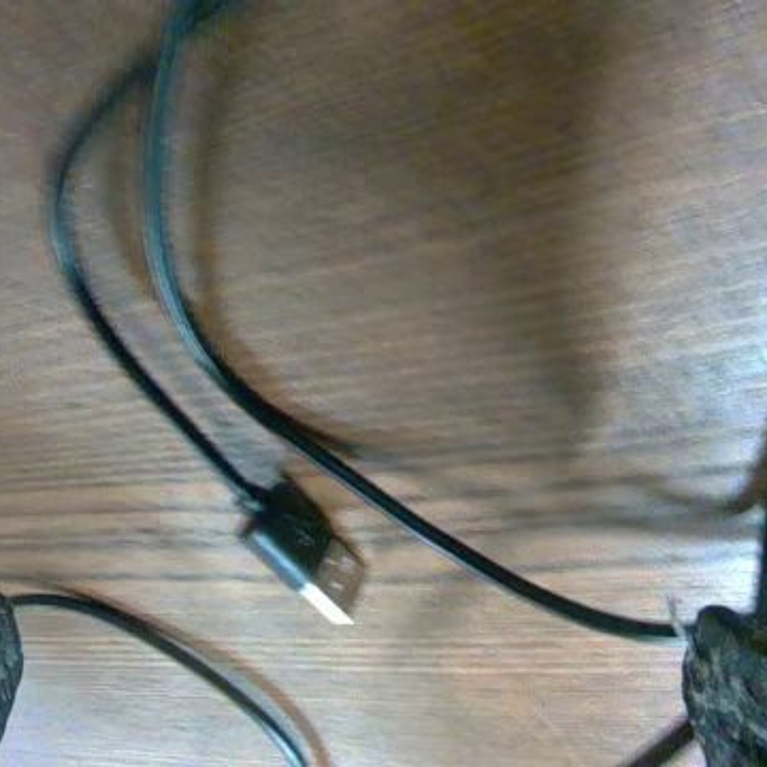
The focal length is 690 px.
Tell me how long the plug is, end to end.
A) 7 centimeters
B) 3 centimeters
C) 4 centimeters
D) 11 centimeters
B) 3 centimeters
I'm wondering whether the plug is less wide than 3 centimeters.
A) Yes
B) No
A) Yes
